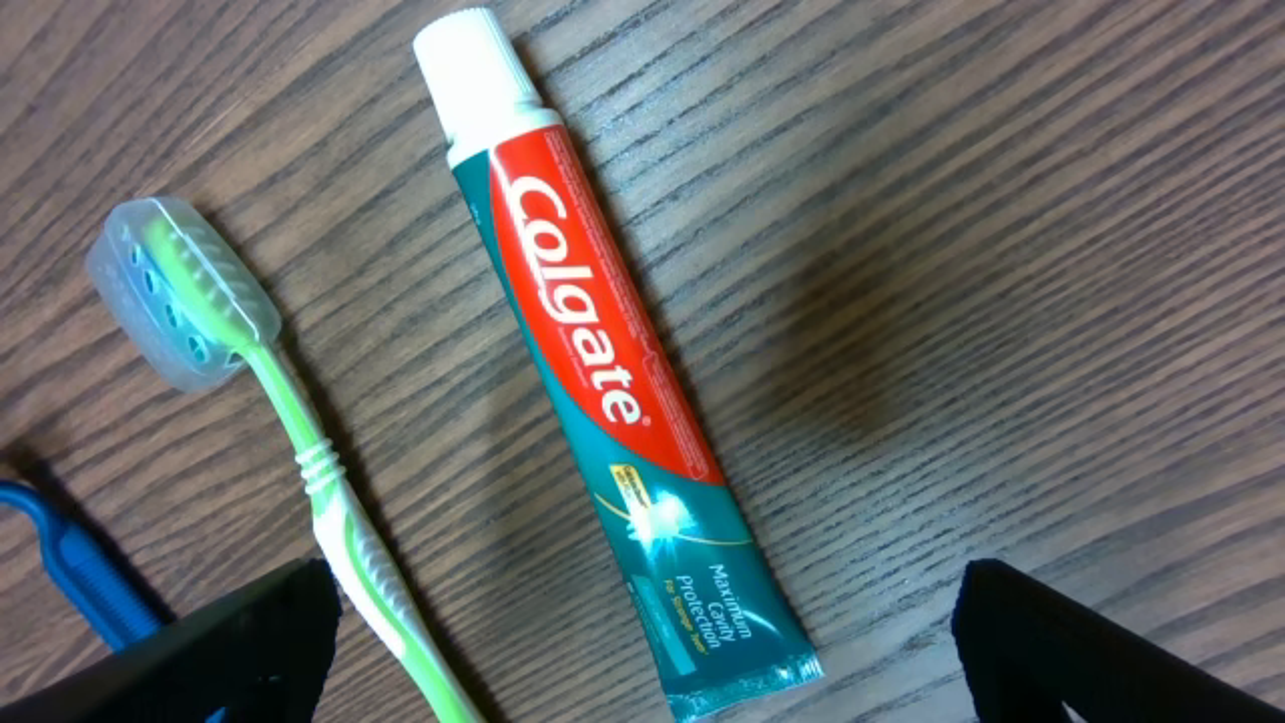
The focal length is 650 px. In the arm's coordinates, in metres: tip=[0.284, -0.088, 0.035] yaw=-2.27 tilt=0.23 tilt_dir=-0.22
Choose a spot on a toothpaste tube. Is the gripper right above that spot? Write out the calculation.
Toothpaste tube: at (733, 653)
Spot straight below the gripper: (654, 508)
Offset right in the image ≈ 0.017 m
Offset up in the image ≈ -0.034 m
Image right, in the arm's axes = (cos(yaw), sin(yaw)) = (cos(-2.27), sin(-2.27)) = (-0.644, -0.765)
Image up, in the arm's axes = (-sin(yaw), cos(yaw)) = (0.765, -0.644)
Move = offset right × image right + offset up × image up = 0.017 × (-0.644, -0.765) + (-0.034) × (0.765, -0.644) = (-0.037, 0.009) m
Target = tip + move = (0.284, -0.088) + (-0.037, 0.009) = (0.247, -0.079) m
Length of the move = √((-0.037)² + 0.009²) = 0.038 m
Lined up (within 0.02 m)? 0.038 ≥ 0.02, so no
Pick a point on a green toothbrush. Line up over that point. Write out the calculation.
Green toothbrush: at (193, 310)
Spot straight below the gripper: (654, 508)
Offset right in the image ≈ -0.093 m
Offset up in the image ≈ 0.036 m
Image right, in the arm's axes = (cos(yaw), sin(yaw)) = (cos(-2.27), sin(-2.27)) = (-0.644, -0.765)
Image up, in the arm's axes = (-sin(yaw), cos(yaw)) = (0.765, -0.644)
Move = offset right × image right + offset up × image up = -0.093 × (-0.644, -0.765) + 0.036 × (0.765, -0.644) = (0.087, 0.048) m
Target = tip + move = (0.284, -0.088) + (0.087, 0.048) = (0.371, -0.040) m
Length of the move = √(0.087² + 0.048²) = 0.099 m
Lined up before moving (within 0.02 m)? 0.099 ≥ 0.02, so no
